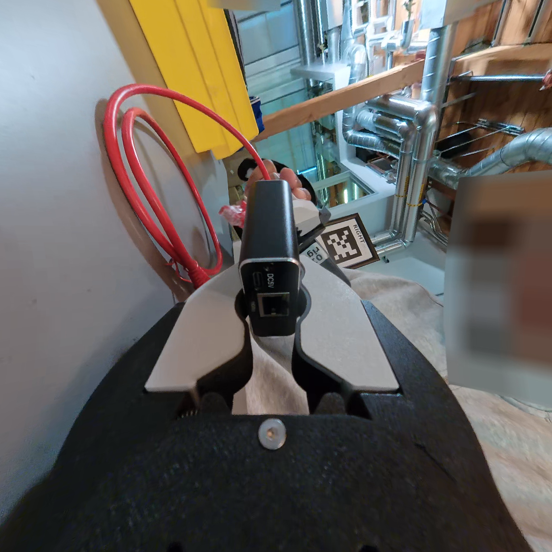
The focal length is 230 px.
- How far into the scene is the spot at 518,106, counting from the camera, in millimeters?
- 2283 millimeters.
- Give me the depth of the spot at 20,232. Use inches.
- 2.9 inches.
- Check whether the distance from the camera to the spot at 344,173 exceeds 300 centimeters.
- Yep.
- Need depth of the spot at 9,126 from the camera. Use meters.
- 0.082 meters.
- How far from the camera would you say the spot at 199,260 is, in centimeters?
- 22.5 centimeters.
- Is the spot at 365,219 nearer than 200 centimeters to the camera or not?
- Nope.
